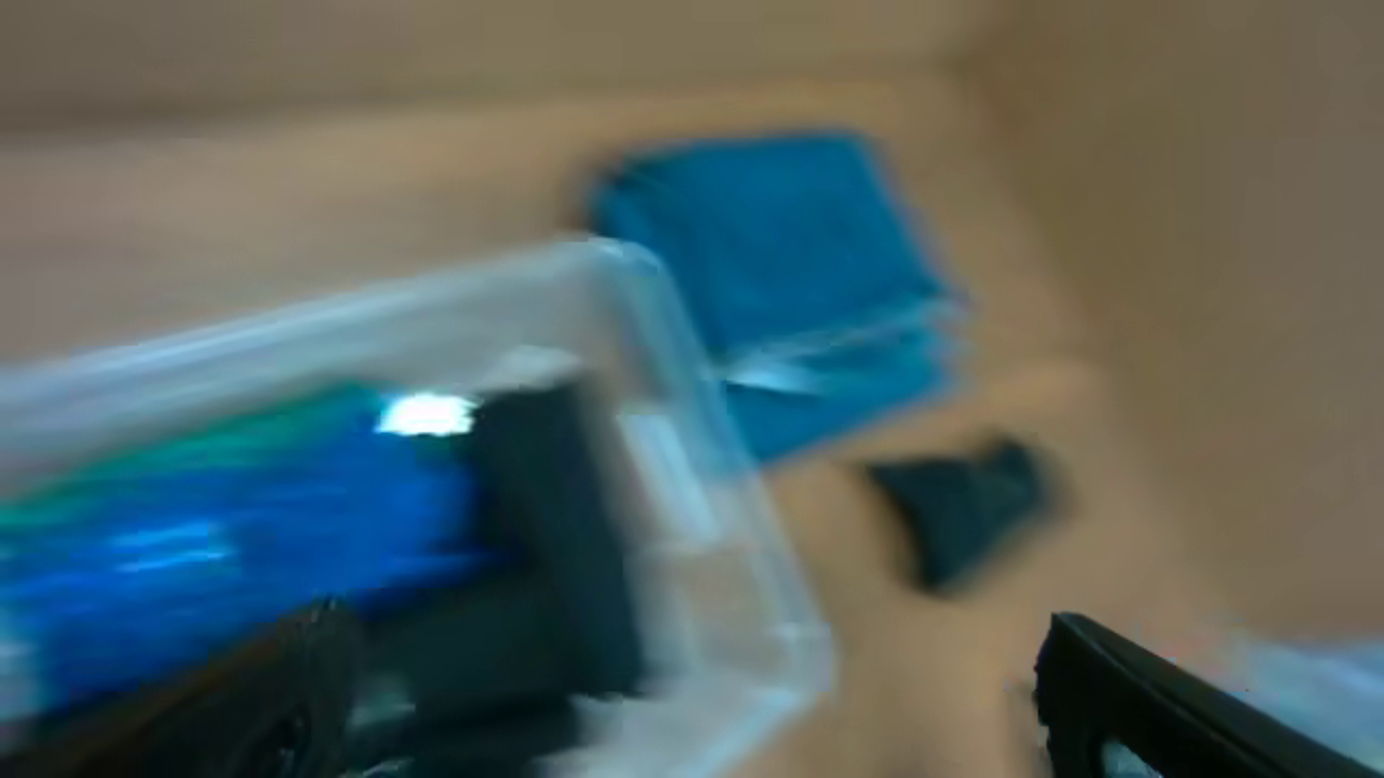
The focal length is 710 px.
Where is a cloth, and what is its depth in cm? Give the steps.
Location: (766, 215)
Edges: (706, 142), (863, 423)
Size in pixels = sqrt((863 - 706)^2 + (423 - 142)^2) = 322 px
Real size: about 26.6 cm
Distance from the camera = focal length * real size / size in pixels = 710 * 26.6 / 322 = 58.7 cm
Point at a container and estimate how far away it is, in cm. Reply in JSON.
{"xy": [487, 325], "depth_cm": 42.0}
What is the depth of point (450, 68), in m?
0.506
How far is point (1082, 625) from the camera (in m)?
0.086
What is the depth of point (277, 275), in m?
0.436
